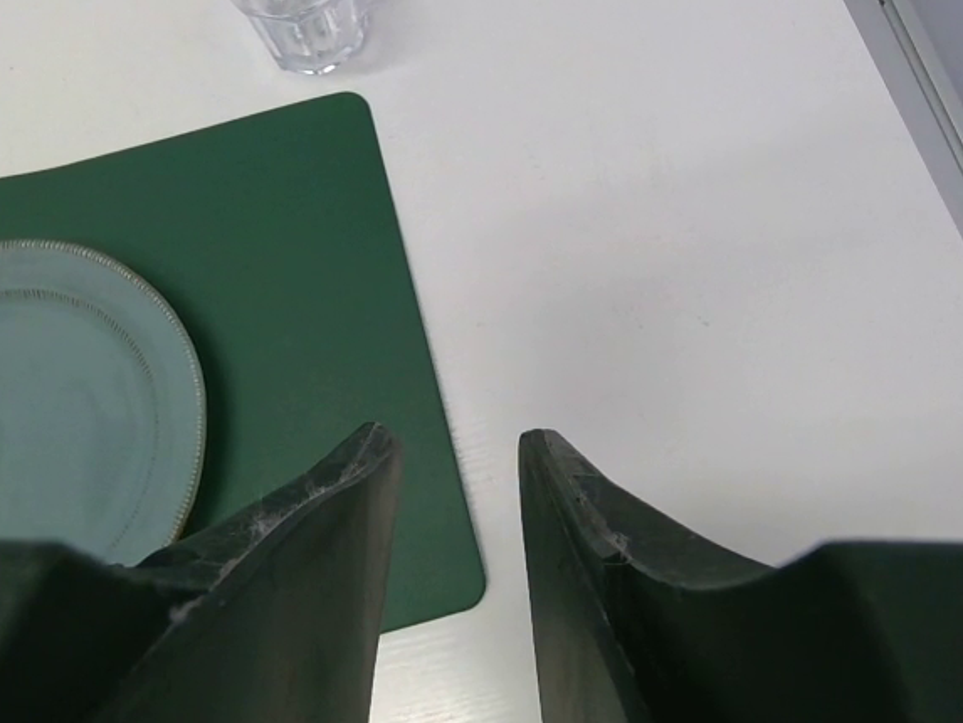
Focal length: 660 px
gripper advance to level with the plate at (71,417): 11.3cm
L/R of the plate w.r.t. gripper: Left
